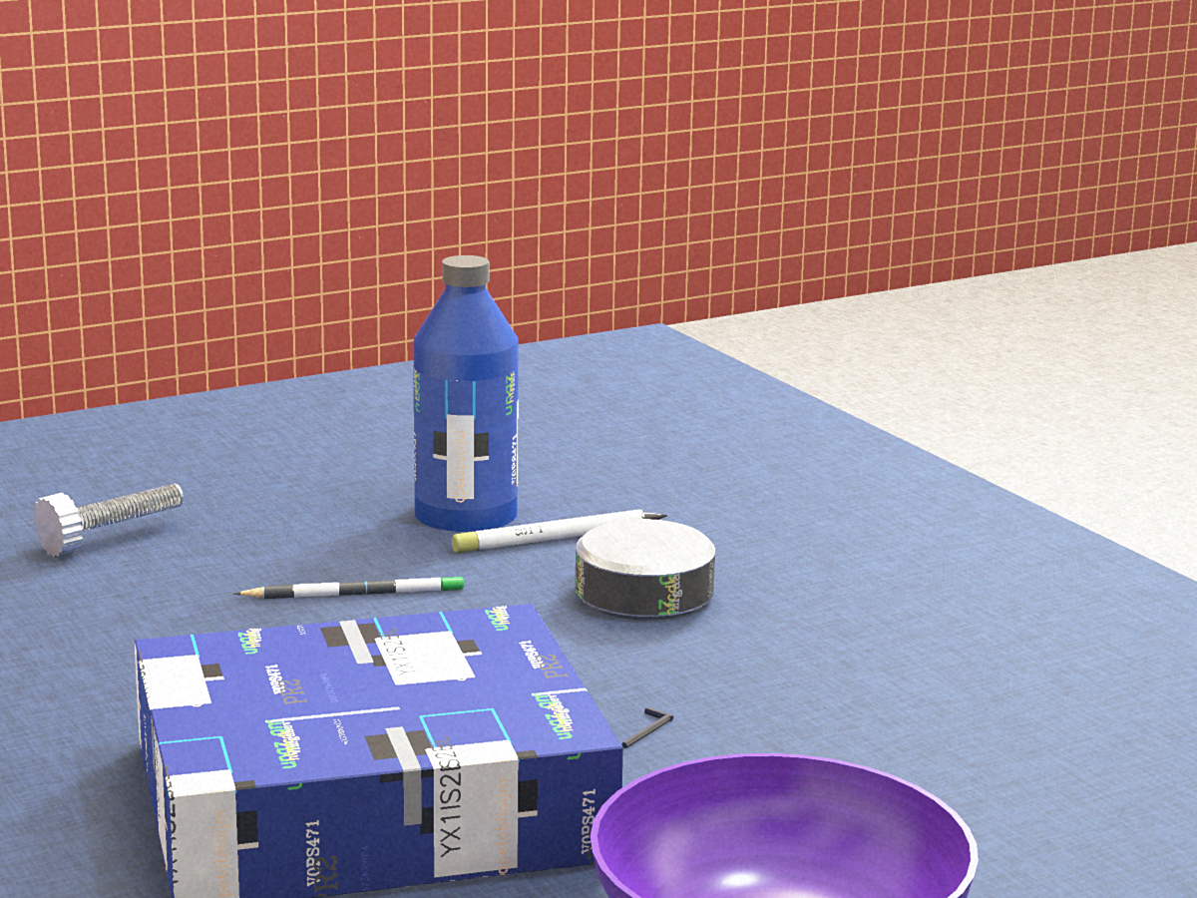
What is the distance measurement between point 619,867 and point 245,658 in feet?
0.814

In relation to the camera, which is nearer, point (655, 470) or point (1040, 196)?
point (655, 470)

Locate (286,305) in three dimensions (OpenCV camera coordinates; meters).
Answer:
(-0.570, -0.262, 4.412)

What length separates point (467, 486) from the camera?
156.2 centimetres

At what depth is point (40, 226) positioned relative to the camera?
4.122m

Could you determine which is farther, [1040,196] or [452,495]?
[1040,196]

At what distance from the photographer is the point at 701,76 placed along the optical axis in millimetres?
4739

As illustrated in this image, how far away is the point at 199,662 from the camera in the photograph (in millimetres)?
1226

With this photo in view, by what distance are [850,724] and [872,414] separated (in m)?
3.074

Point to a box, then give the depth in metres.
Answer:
(369,753), 1.132 metres

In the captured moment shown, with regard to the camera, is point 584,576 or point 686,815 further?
point 584,576

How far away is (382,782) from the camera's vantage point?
3.660 feet

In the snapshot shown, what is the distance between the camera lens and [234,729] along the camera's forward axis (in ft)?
3.785

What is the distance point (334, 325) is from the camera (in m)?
4.476

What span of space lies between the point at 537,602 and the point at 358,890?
360 millimetres

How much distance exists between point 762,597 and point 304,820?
0.443 m

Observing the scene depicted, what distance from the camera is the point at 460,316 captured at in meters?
1.538

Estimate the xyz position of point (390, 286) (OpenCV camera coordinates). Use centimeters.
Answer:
(-38.9, -30.3, 451.3)

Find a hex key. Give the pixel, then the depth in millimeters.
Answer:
(649, 728), 1295 millimeters
